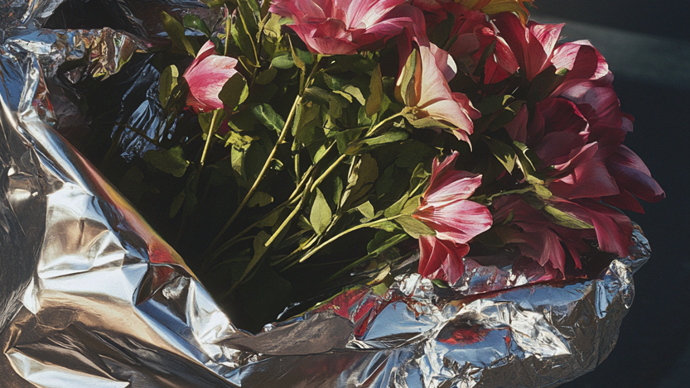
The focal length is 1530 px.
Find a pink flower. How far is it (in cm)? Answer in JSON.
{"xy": [345, 7], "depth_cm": 95.1}
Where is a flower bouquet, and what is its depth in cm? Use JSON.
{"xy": [368, 119], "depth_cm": 96.4}
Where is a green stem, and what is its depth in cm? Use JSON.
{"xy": [267, 162], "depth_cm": 99.5}
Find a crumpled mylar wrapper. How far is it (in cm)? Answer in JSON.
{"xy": [151, 360], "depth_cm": 93.1}
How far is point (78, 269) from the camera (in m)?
0.927
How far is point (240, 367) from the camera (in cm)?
92.2
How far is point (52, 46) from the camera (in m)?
1.021
